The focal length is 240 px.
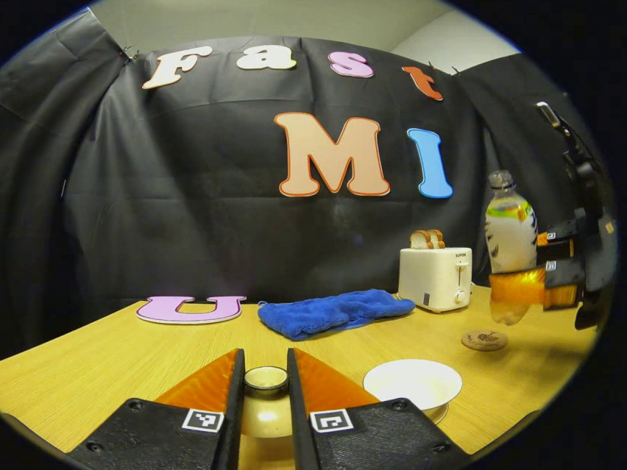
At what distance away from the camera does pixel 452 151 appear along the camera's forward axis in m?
0.766

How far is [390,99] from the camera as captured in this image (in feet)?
2.432

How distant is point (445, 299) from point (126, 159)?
977 millimetres

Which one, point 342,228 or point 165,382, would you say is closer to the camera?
point 165,382

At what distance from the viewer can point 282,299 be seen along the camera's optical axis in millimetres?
667

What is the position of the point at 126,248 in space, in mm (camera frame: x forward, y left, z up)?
(520, 530, -38)

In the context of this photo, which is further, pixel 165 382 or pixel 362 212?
pixel 362 212

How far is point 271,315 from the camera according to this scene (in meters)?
0.426

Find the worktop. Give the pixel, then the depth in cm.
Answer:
(106, 360), 17.4 cm

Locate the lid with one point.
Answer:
[266, 379]

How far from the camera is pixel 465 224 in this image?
758mm

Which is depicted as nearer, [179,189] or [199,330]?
[199,330]

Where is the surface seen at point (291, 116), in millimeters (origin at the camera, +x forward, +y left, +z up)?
(665, 50, 430)

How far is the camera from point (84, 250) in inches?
18.06

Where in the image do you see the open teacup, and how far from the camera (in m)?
[412, 382], 0.190 m

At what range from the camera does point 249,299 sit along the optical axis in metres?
0.645

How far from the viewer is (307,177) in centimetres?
67.0

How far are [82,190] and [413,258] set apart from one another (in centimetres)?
101.9

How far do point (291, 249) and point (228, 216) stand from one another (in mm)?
209

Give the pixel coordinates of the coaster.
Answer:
[484,340]

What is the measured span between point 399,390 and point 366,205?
23.87 inches
